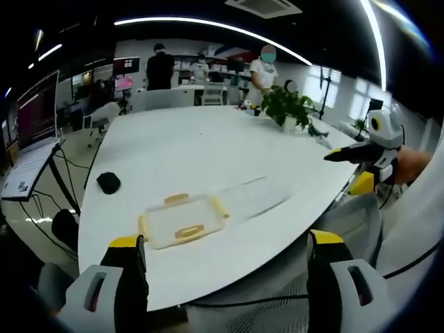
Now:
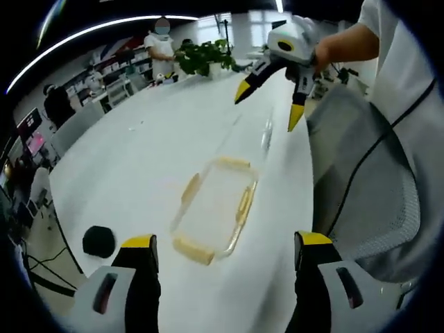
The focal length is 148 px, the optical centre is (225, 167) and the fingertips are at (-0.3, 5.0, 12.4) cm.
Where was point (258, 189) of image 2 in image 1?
[213, 235]
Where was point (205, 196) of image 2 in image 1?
[179, 210]
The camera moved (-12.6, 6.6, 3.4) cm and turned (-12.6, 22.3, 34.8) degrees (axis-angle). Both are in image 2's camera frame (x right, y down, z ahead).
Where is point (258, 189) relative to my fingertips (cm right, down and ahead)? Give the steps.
In image 1: (213, 235)
Lens distortion: small
Corrected for the turn = (213, 235) rotated by (12.6, -22.3, -34.8) degrees = (190, 215)
Shift in x = 190 - 258 = -68 px
Pixels from centre = 190 - 225 = -35 px
Depth = (focal length * move right - pixels from centre * move ahead) / shift = (148 * (-12.6) - (-35) * 3.4) / (-68) = (-1864.8 - (-119)) / (-68) = -1745.8 / (-68) = 25.7 cm
Right of the camera: about 5.8 cm
Down from the camera: about 4.0 cm
Offset = (right, down, depth) - fingertips = (5.8, 4.0, 25.7) - (-0.3, 5.0, 12.4) = (6.1, -1.0, 13.3) cm
If I closed now, would that point be between the fingertips? no
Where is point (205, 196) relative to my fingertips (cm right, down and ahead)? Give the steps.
In image 1: (179, 210)
Lens distortion: small
Corrected for the turn = (179, 210) rotated by (12.6, -22.3, -34.8) degrees = (143, 221)
Shift in x = 143 - 205 = -62 px
Pixels from centre = 143 - 225 = -82 px
Depth = (focal length * move right - pixels from centre * move ahead) / shift = (148 * (-12.6) - (-82) * 3.4) / (-62) = (-1864.8 - (-278.8)) / (-62) = -1586 / (-62) = 25.6 cm
Right of the camera: about -3.7 cm
Down from the camera: about 5.2 cm
Offset = (right, down, depth) - fingertips = (-3.7, 5.2, 25.6) - (-0.3, 5.0, 12.4) = (-3.4, 0.2, 13.2) cm
If I closed now, would that point be between the fingertips? no
